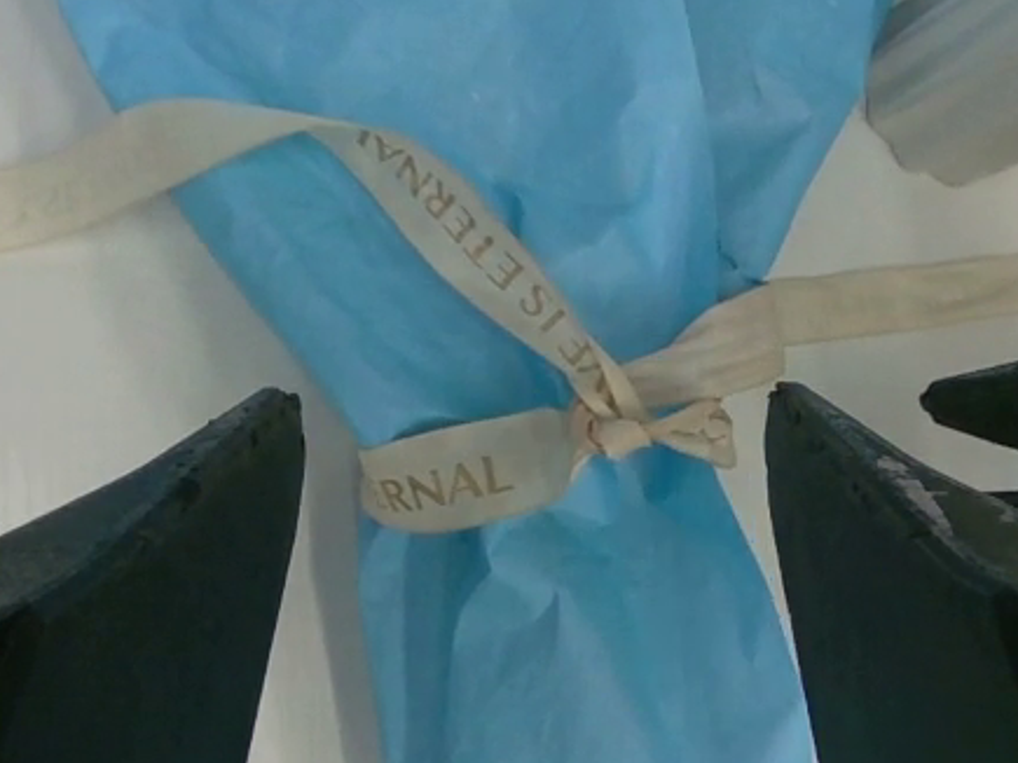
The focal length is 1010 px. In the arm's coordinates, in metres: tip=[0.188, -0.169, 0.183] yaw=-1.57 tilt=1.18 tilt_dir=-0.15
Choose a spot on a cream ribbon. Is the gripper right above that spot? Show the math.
Cream ribbon: pixel (455, 478)
Spot straight below the gripper: (372, 476)
Offset right in the image ≈ 0.018 m
Offset up in the image ≈ -0.002 m
Image right, in the arm's axes = (cos(yaw), sin(yaw)) = (cos(-1.57), sin(-1.57)) = (0.001, -1.000)
Image up, in the arm's axes = (-sin(yaw), cos(yaw)) = (1.000, 0.001)
Move = offset right × image right + offset up × image up = 0.018 × (0.001, -1.000) + (-0.002) × (1.000, 0.001) = (-0.002, -0.018) m
New position = tip + move = (0.188, -0.169) + (-0.002, -0.018) = (0.186, -0.187) m
Length of the move = √((-0.002)² + (-0.018)²) = 0.018 m
Lined up (within 0.02 m)? 0.018 < 0.02, so yes
